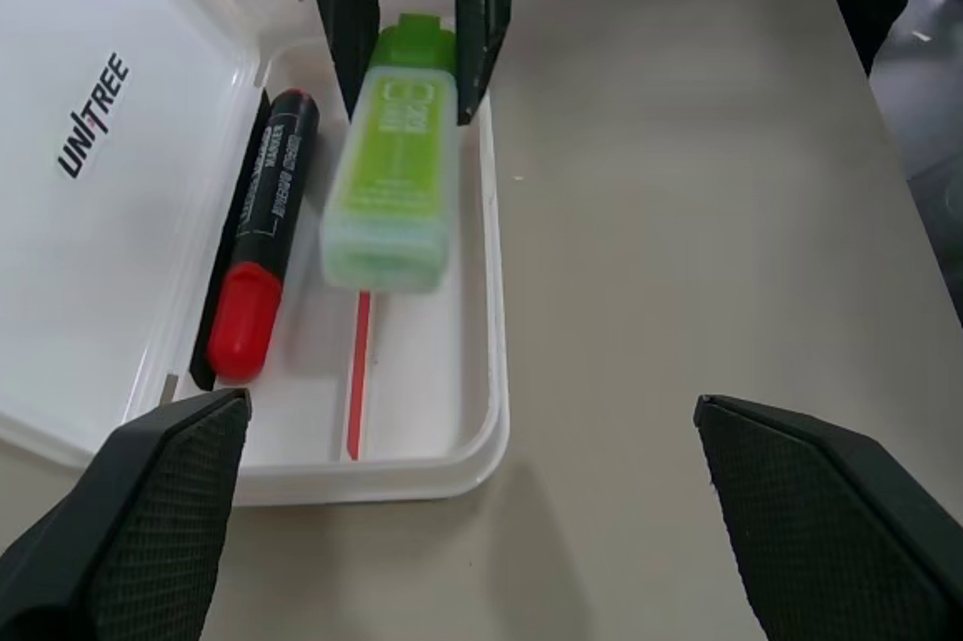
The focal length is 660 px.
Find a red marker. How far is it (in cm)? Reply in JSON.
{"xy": [252, 290], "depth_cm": 18.5}
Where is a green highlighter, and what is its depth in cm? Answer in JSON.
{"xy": [389, 225], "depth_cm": 12.8}
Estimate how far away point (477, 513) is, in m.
0.16
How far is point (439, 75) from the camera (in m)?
0.16
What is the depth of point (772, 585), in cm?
8.0
